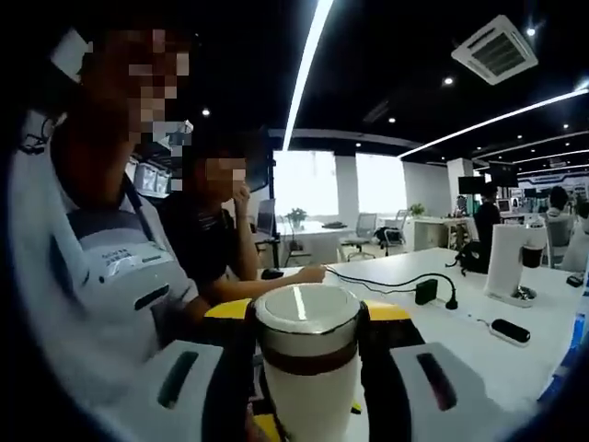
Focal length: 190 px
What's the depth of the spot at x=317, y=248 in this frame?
approx. 3.106 m
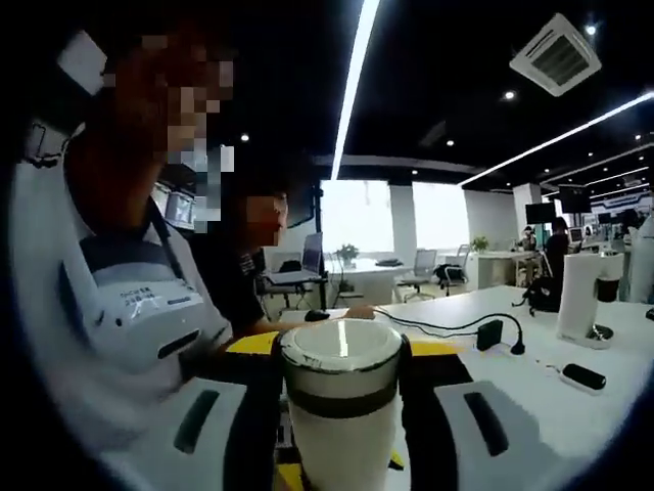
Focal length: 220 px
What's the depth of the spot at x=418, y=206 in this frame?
approx. 5.023 m
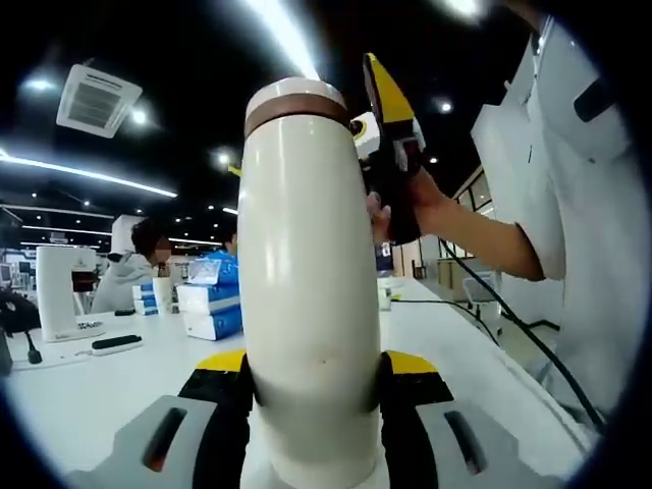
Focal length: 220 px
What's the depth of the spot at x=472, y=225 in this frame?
approx. 0.227 m
